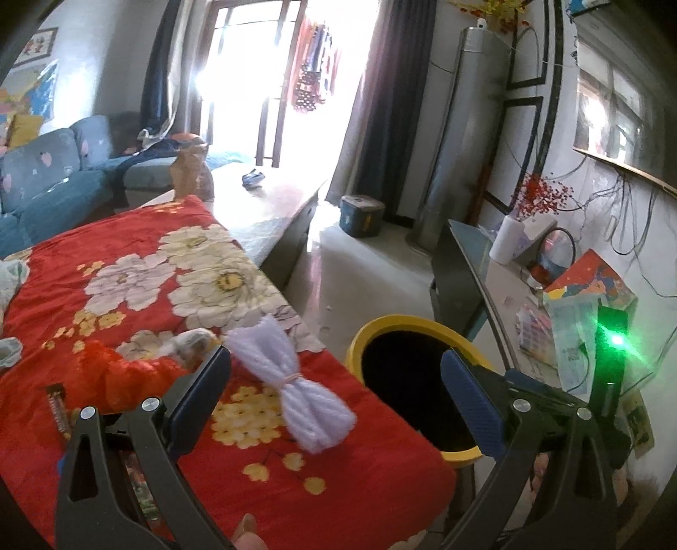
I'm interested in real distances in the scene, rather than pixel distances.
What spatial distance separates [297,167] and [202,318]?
8.398 ft

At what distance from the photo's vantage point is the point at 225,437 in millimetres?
181

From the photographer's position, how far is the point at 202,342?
0.226m

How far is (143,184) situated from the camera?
54.82 inches

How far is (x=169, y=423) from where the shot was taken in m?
0.057

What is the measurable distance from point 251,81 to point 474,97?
1.997m

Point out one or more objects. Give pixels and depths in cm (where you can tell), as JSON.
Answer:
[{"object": "yellow-rimmed black trash bin", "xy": [368, 334], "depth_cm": 38.2}, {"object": "dark side table", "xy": [478, 271], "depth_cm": 85.2}, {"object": "low table", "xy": [262, 207], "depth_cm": 100.5}, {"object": "blue box", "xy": [362, 216], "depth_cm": 180.7}, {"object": "red book", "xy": [593, 279]}, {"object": "white vase", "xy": [508, 241], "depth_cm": 89.2}]

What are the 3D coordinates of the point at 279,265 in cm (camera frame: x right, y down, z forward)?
(-21.3, -4.7, 94.8)

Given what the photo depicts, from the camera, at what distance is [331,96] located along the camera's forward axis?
2.320 meters

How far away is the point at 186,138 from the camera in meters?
1.908

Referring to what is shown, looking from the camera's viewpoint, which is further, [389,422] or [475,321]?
[475,321]

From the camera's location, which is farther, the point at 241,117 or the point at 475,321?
the point at 241,117

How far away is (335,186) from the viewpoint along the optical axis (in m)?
2.036

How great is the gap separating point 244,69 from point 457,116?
2.016 m

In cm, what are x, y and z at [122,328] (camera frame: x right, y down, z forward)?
(-26.7, 6.4, 23.7)

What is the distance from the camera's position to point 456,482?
0.174 metres

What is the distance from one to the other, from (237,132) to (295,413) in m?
2.751
